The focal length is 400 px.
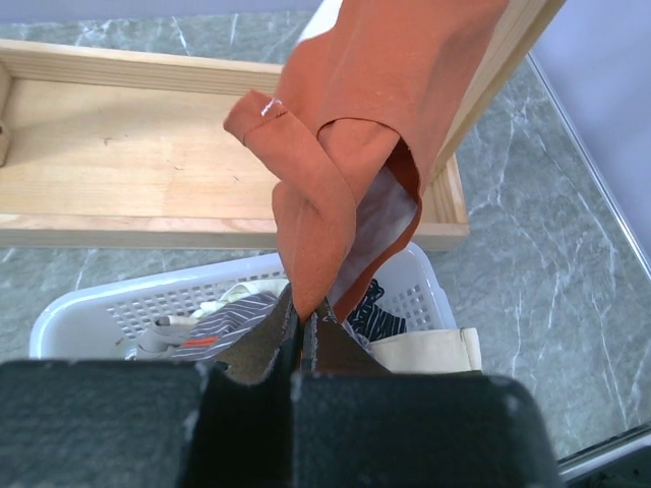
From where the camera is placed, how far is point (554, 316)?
51.6 centimetres

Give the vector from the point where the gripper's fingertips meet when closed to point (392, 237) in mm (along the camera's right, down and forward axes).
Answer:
(39, -22, 47)

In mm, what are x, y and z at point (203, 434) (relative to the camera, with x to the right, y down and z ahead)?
(-11, 18, 37)

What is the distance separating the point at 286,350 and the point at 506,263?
1.672ft

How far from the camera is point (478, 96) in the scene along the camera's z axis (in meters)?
0.403

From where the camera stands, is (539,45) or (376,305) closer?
(376,305)

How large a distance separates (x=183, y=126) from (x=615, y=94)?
0.655 meters

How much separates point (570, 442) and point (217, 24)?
72.7 centimetres

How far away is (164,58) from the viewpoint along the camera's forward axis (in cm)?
48.6

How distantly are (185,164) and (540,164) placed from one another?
0.517 meters

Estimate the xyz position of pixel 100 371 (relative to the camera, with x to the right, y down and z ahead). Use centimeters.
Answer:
(-1.9, 1.1, 3.3)

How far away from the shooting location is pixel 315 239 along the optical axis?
135 mm

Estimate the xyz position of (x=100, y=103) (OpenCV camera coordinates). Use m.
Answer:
(-0.283, -0.181, 0.498)

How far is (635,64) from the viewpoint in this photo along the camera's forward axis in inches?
23.09

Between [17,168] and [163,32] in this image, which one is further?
[163,32]

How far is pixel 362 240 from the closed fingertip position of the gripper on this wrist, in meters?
0.055

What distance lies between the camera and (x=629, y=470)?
0.455m

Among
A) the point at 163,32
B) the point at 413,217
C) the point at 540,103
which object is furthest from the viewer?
the point at 540,103

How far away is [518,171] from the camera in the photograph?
0.592 meters

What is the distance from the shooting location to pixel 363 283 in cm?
19.3

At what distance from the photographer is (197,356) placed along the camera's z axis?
0.286 m

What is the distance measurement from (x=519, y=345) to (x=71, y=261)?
0.533m

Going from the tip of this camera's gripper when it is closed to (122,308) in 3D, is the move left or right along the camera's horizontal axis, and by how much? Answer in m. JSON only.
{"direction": "left", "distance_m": 0.170}

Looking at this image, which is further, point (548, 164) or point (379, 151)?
point (548, 164)

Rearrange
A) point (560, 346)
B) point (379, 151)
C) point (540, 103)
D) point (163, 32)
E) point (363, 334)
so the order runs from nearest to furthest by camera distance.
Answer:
point (379, 151), point (363, 334), point (560, 346), point (163, 32), point (540, 103)

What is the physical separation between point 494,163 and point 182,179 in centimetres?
44.1

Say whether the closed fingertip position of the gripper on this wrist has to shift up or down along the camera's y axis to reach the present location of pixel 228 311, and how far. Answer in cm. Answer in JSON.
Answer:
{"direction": "down", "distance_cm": 3.5}
